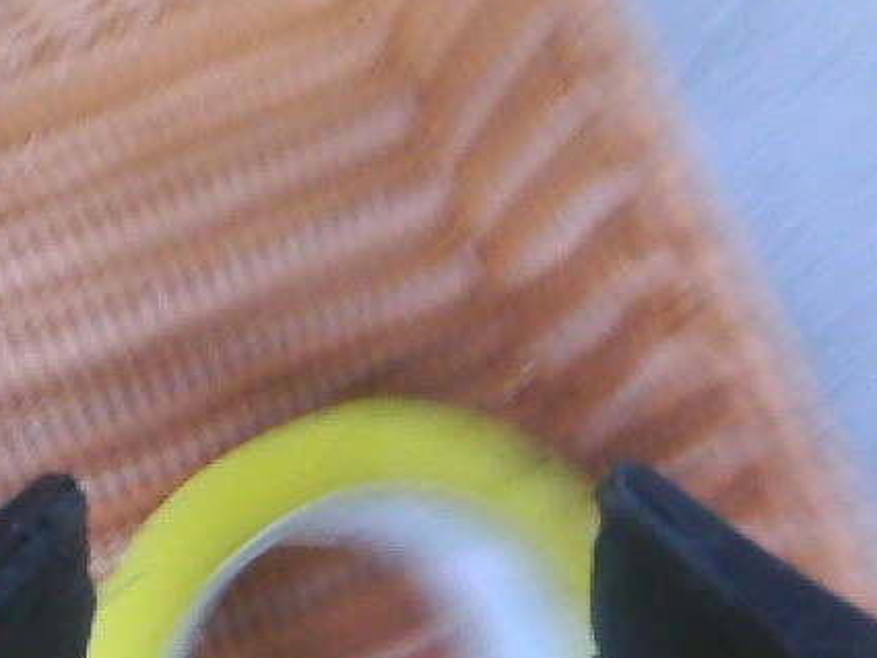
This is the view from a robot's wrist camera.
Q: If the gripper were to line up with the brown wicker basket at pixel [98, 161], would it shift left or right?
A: left
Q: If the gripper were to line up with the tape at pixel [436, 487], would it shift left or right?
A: right
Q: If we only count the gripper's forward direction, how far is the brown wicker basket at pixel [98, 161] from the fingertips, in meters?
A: 0.179 meters
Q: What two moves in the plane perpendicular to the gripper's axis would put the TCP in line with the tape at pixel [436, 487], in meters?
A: right by 0.022 meters / down by 0.042 meters
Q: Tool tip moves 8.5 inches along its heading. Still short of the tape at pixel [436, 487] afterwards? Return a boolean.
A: false
